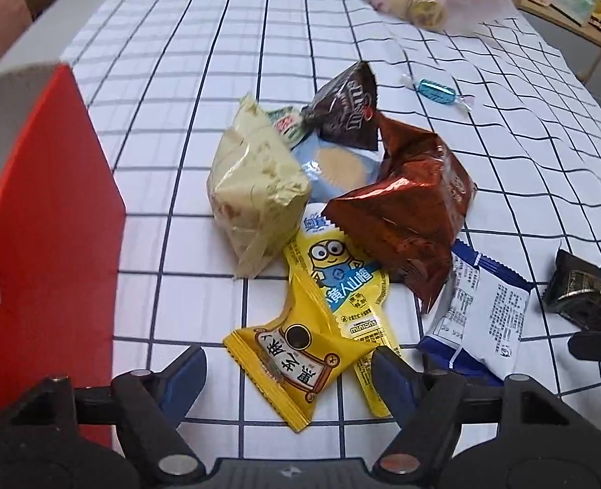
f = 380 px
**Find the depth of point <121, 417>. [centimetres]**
Roughly 7.6 centimetres from the viewpoint.

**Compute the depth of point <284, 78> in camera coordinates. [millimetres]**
Point <284, 78> sits about 302 millimetres away.

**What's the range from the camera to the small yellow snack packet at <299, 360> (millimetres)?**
Depth: 159 millimetres.

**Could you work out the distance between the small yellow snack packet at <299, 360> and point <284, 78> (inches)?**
roughly 9.4 inches

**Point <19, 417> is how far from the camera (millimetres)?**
Looks like 66 millimetres.

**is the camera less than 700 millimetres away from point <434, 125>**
Yes

